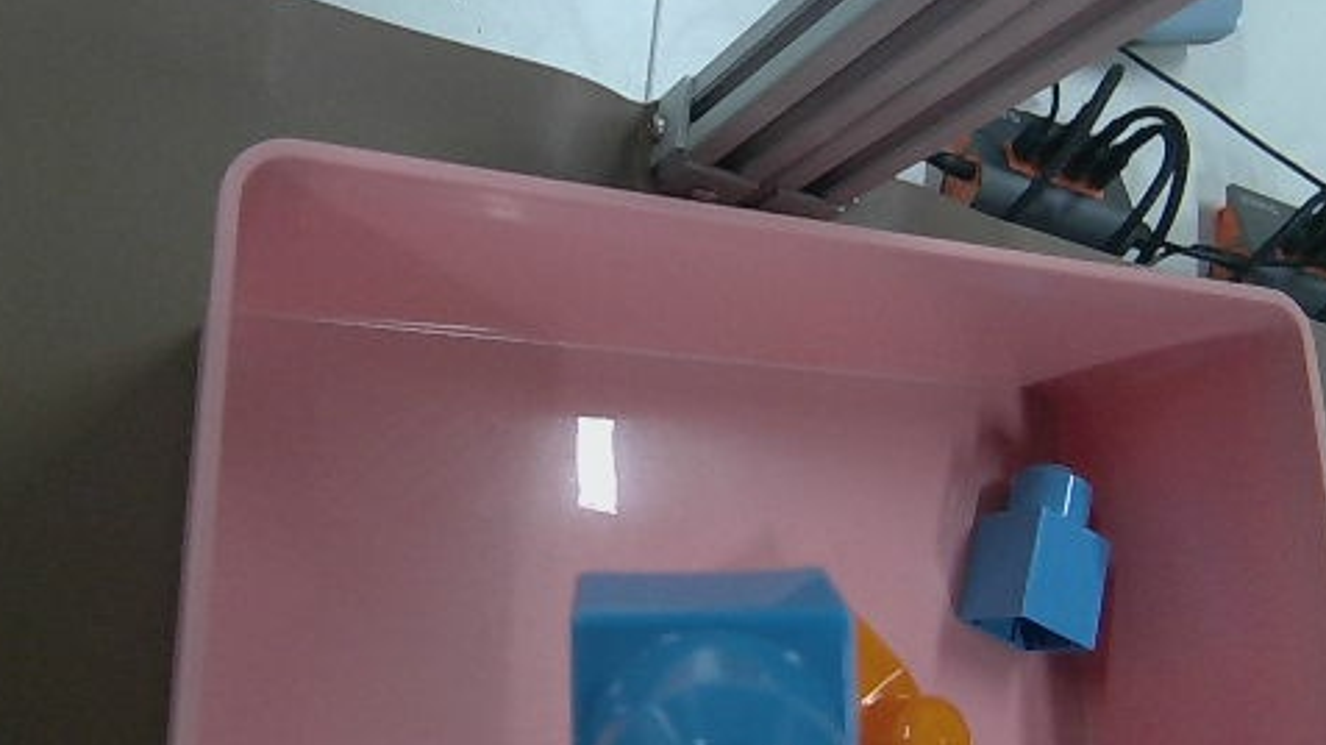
is the small blue block at (1035,579) thinner than 20 millimeters across
No
Estimate the actual length of the small blue block at (1035,579). Tell me briefly.
Somewhere around 64 millimeters.
What's the camera's distance to the small blue block at (1035,579)? Tell me briefly.
The camera is 417 millimeters from the small blue block at (1035,579).
